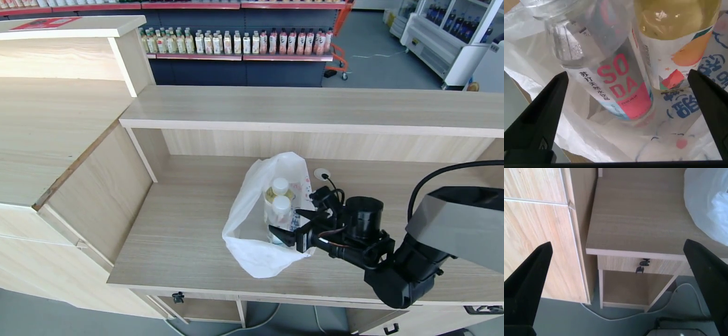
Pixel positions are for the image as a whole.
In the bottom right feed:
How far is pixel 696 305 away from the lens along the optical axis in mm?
1164

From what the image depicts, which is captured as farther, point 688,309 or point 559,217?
point 688,309

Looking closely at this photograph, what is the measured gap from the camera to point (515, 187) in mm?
374

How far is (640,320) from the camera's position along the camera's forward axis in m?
1.080

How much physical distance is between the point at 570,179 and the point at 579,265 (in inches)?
13.73

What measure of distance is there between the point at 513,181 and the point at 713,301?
1.383 feet

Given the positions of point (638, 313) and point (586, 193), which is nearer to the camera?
point (586, 193)

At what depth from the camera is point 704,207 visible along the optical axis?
1.554 ft

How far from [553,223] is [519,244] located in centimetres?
18.9

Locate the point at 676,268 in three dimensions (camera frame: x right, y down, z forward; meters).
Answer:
(0.195, 0.055, 0.585)

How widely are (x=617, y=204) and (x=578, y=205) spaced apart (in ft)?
0.549

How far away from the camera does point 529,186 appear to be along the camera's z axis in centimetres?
36.9

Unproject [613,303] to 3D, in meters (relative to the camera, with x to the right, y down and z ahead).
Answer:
(-0.021, 0.309, 1.033)

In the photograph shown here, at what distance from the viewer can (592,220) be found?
1.750 feet

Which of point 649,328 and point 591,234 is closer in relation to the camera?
point 591,234

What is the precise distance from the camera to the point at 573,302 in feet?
3.635

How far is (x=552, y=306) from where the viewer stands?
42.53 inches
